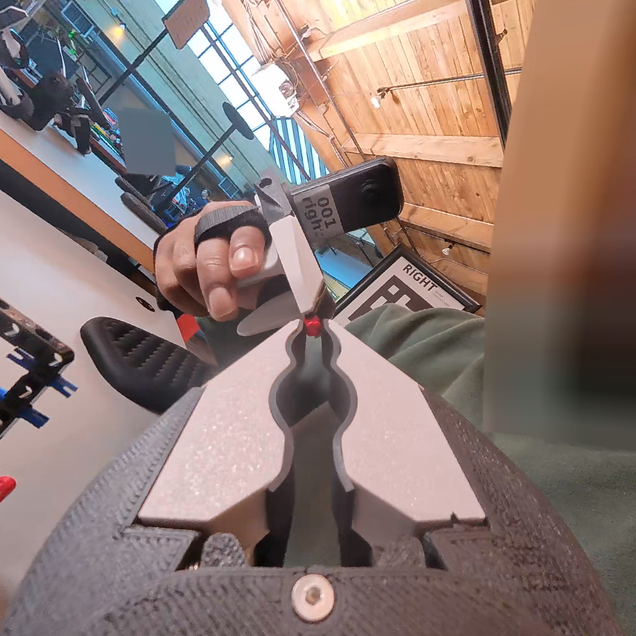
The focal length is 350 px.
From where the camera is, is point (x=314, y=190) the more distant one compared to point (x=95, y=38)?
A. Yes B. No
Answer: B
What depth does the camera see point (x=355, y=307) at?
A. 86.1 cm B. 42.9 cm
Answer: A
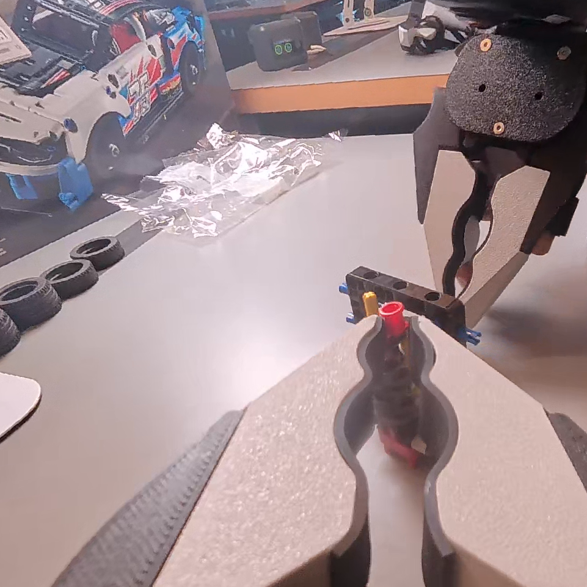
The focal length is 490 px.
From where the camera is, is point (x=7, y=208) the more distant one compared to point (x=462, y=162)?
A. Yes B. No
Answer: A
What depth does the camera see point (x=547, y=90) at?
A. 12.3 cm B. 23.4 cm
Answer: B
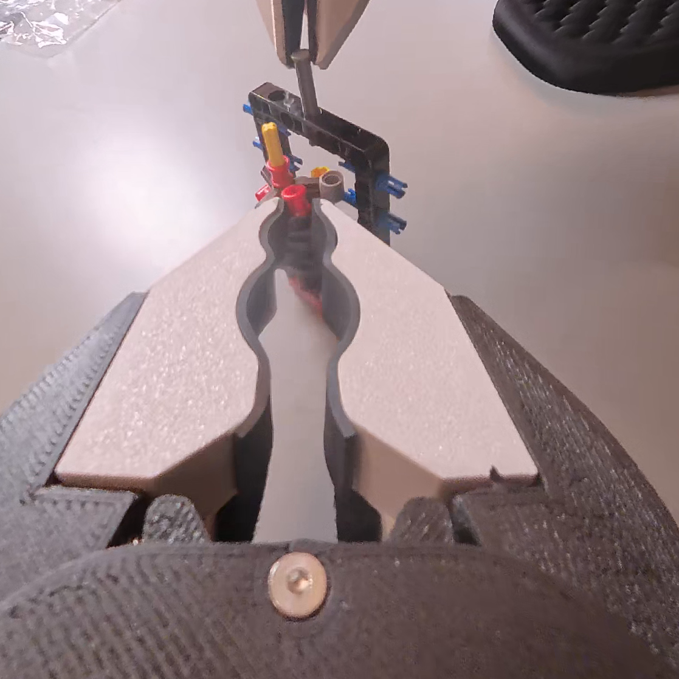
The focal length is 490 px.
From where the camera is, is the grey table located at (x=539, y=298) the more distant one compared to point (x=458, y=307)?
A. Yes B. No
Answer: A
What depth does the camera see the dark axle pin located at (x=306, y=86) at?
A. 13.3 cm B. 3.7 cm C. 7.1 cm
Answer: A
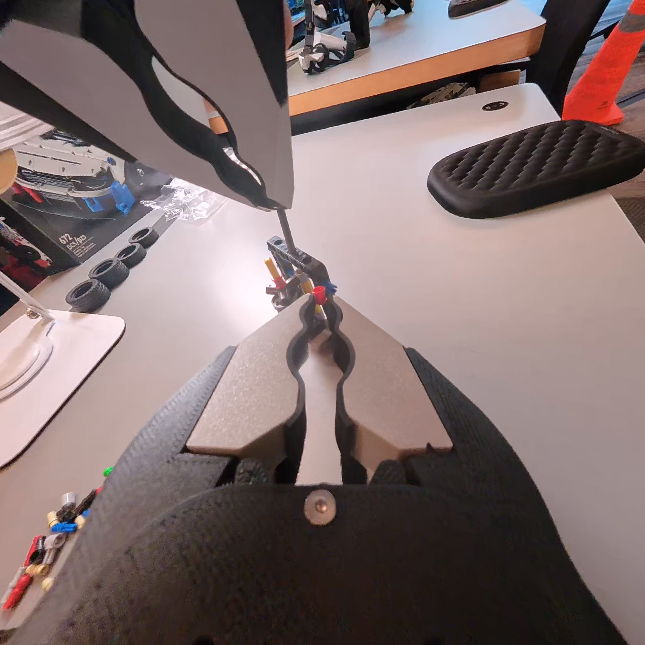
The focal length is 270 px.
From where the camera is, is the white table located at (x=436, y=278) the more distant one compared to the thin black axle located at (x=286, y=227)?
A. No B. Yes
Answer: B
What depth does the camera see point (x=32, y=446) at?
A. 38.4 cm B. 62.1 cm C. 100.7 cm D. 23.7 cm
Answer: D
